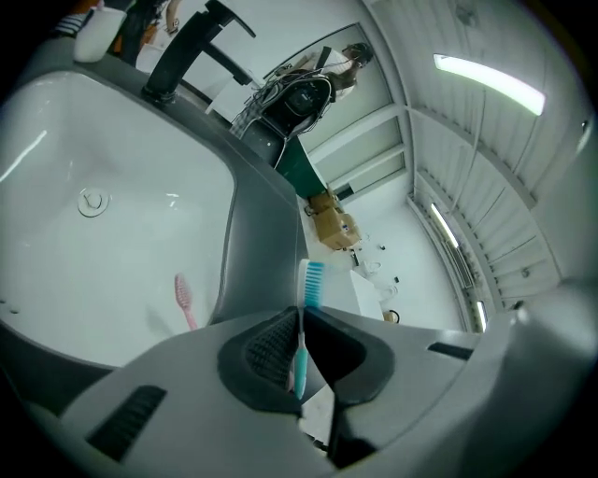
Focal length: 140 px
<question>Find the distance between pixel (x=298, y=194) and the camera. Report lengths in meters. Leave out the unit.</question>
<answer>2.653</answer>
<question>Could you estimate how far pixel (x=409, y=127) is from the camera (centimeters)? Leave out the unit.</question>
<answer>201.2</answer>
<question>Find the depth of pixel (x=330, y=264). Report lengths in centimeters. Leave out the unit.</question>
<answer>252.4</answer>
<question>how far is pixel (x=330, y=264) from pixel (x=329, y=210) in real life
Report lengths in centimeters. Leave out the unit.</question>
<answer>102.2</answer>
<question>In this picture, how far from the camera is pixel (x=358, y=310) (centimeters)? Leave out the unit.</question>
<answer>109.5</answer>
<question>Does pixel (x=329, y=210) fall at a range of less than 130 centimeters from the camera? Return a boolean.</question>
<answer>false</answer>
